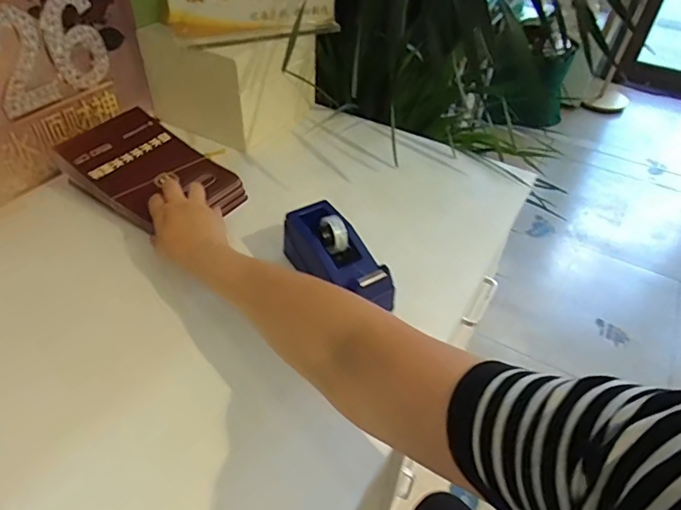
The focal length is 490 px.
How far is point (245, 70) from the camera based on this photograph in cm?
69.7

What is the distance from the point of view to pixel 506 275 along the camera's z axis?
5.737ft

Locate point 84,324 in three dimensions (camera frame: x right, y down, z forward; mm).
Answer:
(-281, 76, 534)

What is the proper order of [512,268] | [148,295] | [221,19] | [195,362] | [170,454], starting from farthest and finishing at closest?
1. [512,268]
2. [221,19]
3. [148,295]
4. [195,362]
5. [170,454]

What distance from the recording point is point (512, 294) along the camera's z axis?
1.741 meters

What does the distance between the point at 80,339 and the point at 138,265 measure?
11.0cm

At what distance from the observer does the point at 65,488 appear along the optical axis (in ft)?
1.333

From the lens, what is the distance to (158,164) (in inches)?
26.30

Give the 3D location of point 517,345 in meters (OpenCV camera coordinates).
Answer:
(0.521, 0.268, 1.435)

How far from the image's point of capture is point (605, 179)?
2.270 m

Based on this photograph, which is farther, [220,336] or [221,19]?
[221,19]

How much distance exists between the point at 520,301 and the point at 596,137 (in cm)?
128.7

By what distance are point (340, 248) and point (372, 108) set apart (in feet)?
1.447

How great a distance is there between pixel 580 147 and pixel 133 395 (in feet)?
8.511

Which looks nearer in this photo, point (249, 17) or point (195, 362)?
point (195, 362)

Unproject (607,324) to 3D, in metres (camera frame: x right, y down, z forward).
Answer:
(0.879, 0.230, 1.601)

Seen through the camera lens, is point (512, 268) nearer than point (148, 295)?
No

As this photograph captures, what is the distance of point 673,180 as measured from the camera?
2274 mm

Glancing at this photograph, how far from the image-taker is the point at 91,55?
0.703 metres

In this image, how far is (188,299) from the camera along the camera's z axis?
0.550 meters

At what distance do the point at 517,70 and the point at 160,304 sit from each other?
0.662 metres

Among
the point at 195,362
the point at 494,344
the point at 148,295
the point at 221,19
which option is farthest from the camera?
the point at 494,344

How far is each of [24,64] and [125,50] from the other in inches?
6.99
